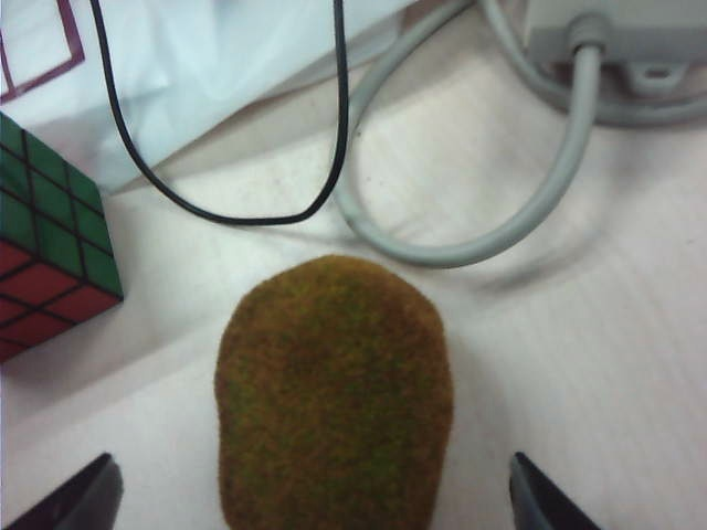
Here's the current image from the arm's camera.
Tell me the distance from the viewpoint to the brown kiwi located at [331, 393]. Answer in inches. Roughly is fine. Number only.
4

